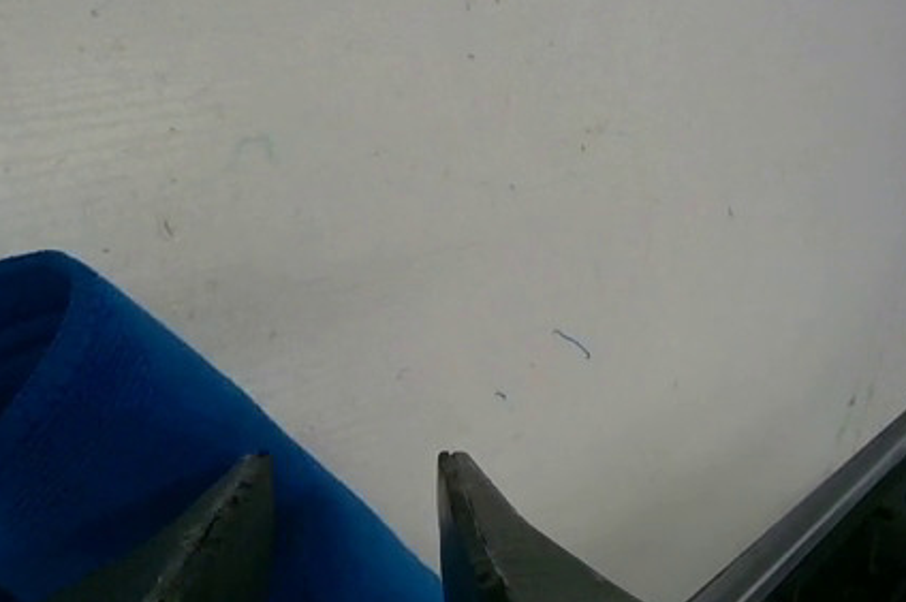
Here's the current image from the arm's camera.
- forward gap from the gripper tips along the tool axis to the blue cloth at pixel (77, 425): 10 millimeters
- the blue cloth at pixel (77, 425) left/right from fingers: left 53 millimeters
